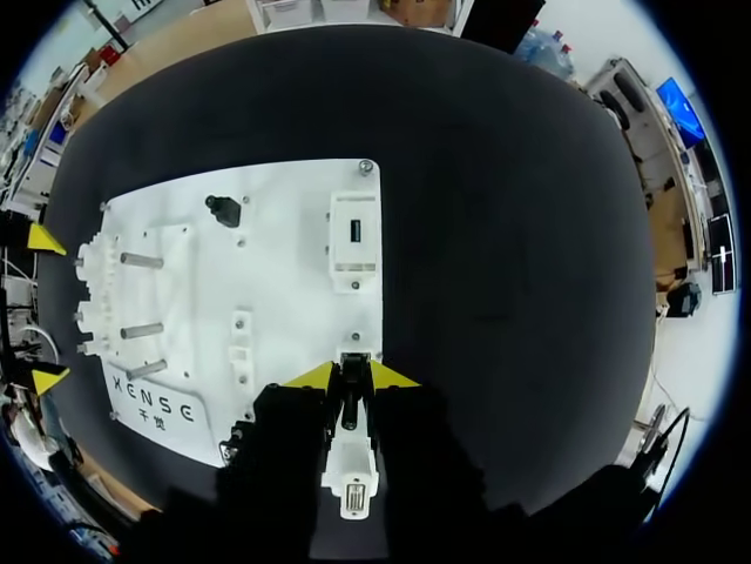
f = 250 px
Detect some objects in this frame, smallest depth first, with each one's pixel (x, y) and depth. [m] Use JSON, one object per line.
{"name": "black plastic part", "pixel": [225, 210], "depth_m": 0.122}
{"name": "white plastic board", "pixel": [270, 273], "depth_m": 0.149}

